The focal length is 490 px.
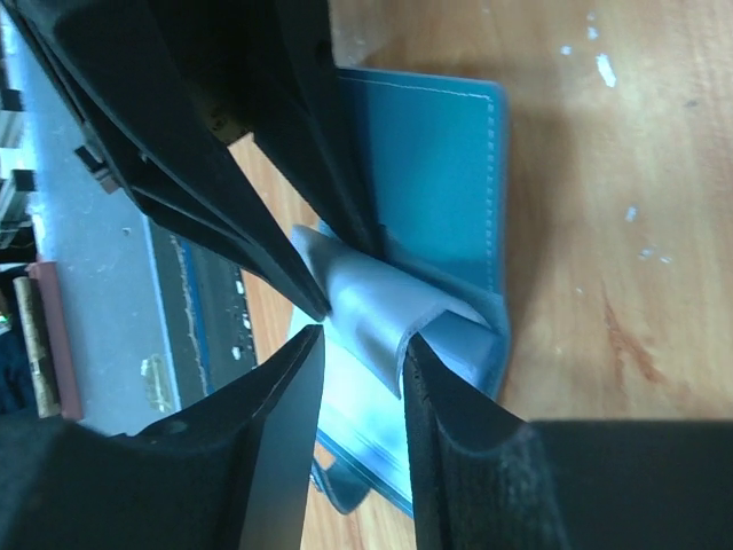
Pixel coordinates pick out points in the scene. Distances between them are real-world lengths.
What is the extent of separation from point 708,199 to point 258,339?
22.4 cm

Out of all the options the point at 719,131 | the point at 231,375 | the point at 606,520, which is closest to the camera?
the point at 606,520

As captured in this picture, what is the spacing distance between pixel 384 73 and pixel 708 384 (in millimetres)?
122

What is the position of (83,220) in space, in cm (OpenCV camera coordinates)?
(-28.9, -5.6, 50.8)

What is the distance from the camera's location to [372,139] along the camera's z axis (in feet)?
0.54

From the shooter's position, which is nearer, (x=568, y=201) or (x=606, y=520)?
(x=606, y=520)

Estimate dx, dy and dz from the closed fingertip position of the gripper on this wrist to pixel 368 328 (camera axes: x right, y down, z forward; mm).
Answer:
(3, -2, 7)

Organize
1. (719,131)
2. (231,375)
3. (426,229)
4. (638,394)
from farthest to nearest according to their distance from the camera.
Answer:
1. (231,375)
2. (426,229)
3. (638,394)
4. (719,131)

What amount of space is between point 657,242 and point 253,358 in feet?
0.73

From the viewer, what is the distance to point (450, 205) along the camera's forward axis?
147mm

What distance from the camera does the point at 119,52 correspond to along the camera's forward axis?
109mm

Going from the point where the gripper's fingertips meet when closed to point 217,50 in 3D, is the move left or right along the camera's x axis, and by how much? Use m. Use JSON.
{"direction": "left", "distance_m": 0.043}

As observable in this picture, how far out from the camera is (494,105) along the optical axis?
123 millimetres

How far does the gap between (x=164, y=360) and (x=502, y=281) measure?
31.6cm

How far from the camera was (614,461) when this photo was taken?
0.03 metres

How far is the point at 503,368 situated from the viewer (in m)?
0.16

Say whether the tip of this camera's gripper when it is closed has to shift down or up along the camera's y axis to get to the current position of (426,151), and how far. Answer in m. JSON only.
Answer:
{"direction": "up", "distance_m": 0.055}

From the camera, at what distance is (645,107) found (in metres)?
0.12

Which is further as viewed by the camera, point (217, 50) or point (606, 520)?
point (217, 50)

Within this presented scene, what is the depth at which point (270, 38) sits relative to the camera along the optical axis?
14.0 cm

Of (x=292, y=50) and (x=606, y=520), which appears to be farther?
(x=292, y=50)

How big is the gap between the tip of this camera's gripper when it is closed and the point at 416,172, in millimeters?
54

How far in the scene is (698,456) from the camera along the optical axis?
3.1cm

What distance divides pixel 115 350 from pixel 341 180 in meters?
0.40

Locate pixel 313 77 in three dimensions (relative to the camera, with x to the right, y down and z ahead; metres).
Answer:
(-0.016, -0.059, 0.147)

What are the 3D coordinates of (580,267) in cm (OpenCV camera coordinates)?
(6.1, -0.2, 13.8)

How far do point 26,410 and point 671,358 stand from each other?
44.11 inches
